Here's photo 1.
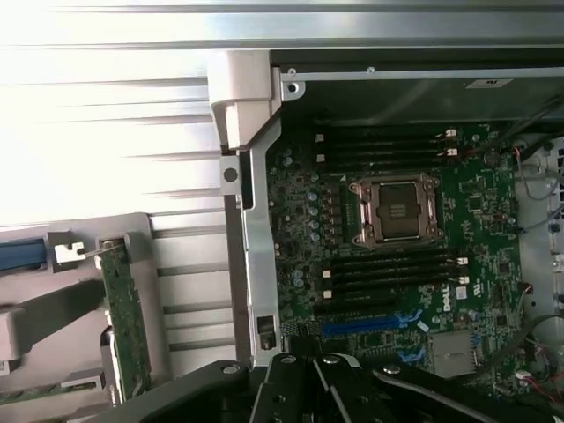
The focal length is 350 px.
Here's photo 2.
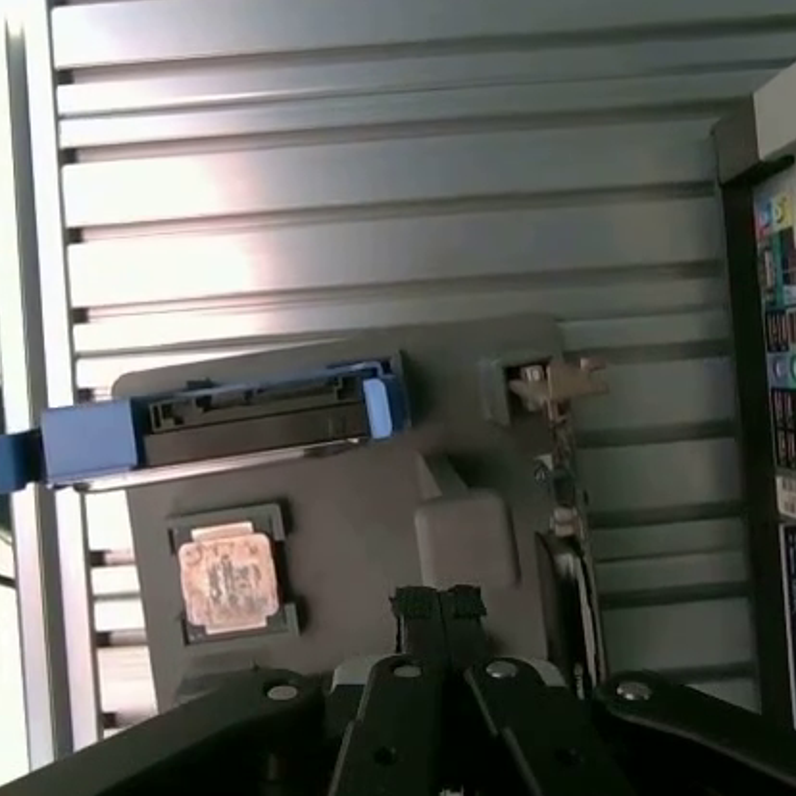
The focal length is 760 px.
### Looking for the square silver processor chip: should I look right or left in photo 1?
Right

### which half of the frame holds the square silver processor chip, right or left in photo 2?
Left

